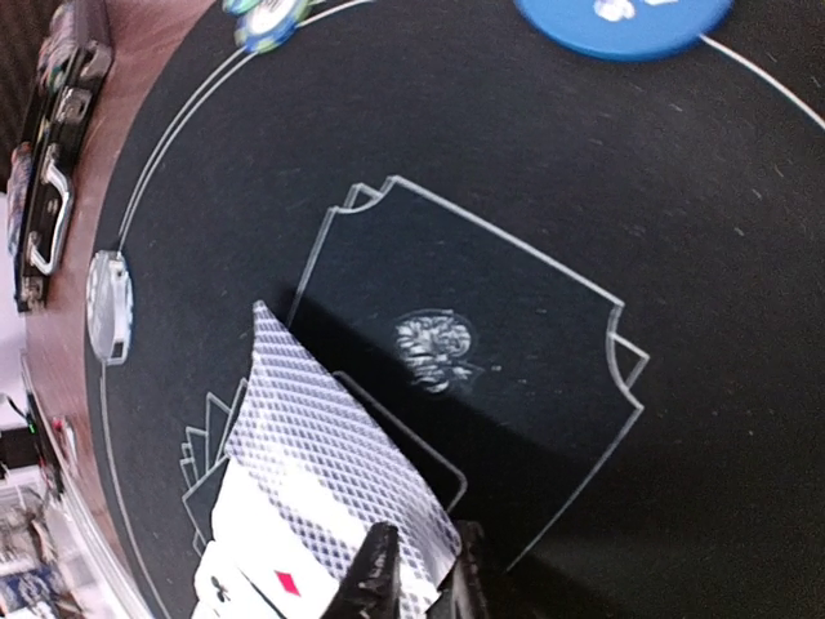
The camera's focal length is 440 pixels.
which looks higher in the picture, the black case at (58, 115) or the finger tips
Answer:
In the picture, the black case at (58, 115) appears higher than the finger tips.
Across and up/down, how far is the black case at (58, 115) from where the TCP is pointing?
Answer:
Adjust 276mm left and 128mm up.
